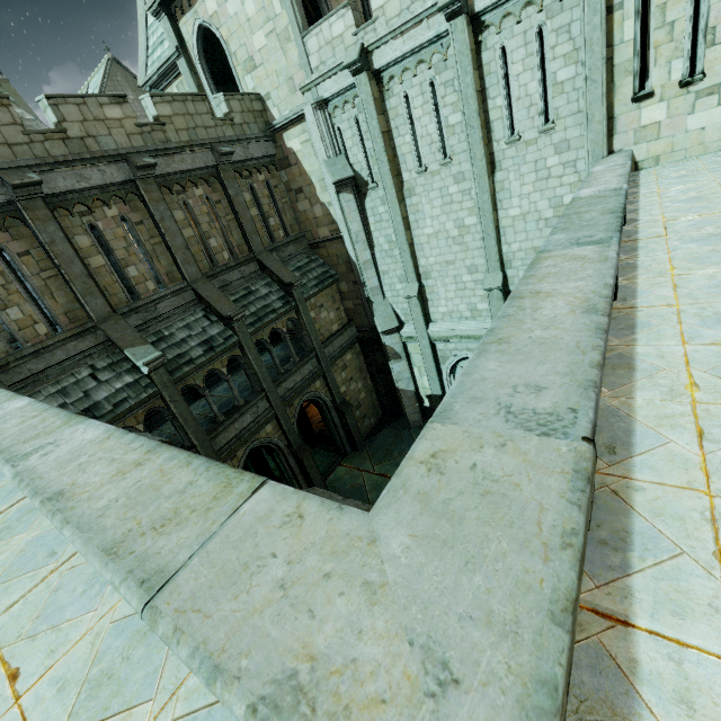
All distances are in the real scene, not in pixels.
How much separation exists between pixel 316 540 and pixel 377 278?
1527cm

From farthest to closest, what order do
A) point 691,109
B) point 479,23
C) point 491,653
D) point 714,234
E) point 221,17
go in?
point 221,17
point 479,23
point 691,109
point 714,234
point 491,653

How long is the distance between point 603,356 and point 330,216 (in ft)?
51.2

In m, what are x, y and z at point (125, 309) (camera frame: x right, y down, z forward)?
(-7.31, -1.60, 11.22)

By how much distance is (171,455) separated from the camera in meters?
2.74

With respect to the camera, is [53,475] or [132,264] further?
[132,264]

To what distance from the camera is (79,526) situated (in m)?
2.30

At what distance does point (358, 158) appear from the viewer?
46.9 feet

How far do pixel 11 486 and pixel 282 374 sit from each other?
10.5 metres

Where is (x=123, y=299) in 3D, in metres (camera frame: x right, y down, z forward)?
(-7.46, -1.93, 11.34)

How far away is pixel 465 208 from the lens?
13.0m

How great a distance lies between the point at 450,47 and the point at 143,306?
41.1ft

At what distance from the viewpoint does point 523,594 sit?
3.97 feet

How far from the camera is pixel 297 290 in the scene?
15.2 metres

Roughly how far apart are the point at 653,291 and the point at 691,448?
8.31 ft

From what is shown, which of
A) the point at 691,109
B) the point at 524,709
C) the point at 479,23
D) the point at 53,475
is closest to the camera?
the point at 524,709

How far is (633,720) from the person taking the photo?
4.26 ft

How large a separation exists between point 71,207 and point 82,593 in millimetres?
11473

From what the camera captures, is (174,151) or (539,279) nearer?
(539,279)

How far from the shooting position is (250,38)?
13.9m

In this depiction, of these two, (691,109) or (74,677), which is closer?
(74,677)

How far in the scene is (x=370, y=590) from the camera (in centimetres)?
138

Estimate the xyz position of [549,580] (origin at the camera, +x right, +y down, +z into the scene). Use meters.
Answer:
(0.64, 0.75, 1.22)
